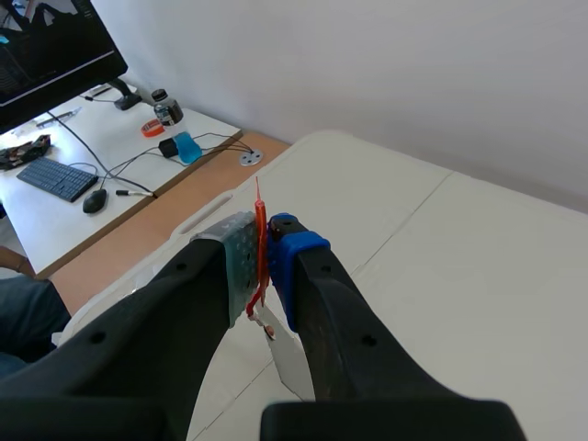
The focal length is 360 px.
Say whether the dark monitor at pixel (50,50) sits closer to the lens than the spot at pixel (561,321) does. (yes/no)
No
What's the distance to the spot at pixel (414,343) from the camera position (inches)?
Close to 14.5 inches.
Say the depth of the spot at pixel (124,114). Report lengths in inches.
I'd say 58.4 inches.
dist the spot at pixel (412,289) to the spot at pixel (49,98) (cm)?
Straight line: 136.5 centimeters.
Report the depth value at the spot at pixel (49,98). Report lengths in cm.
About 121.5 centimeters from the camera.
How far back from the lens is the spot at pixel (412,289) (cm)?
That's 40.9 centimeters.
